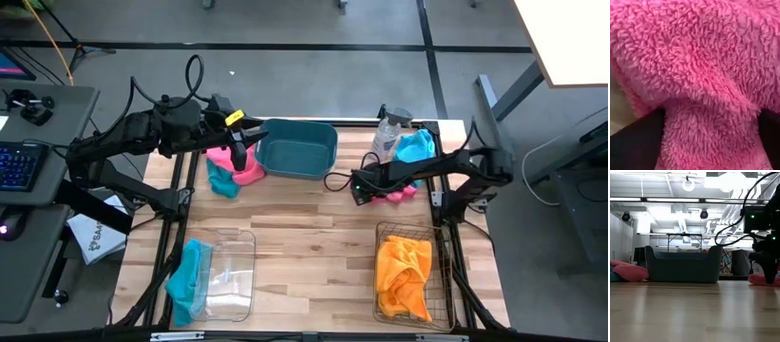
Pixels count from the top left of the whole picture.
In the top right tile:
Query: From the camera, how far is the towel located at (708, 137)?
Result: 9.4 centimetres
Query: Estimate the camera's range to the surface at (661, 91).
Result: 8.5 centimetres
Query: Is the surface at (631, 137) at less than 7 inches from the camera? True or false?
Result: true
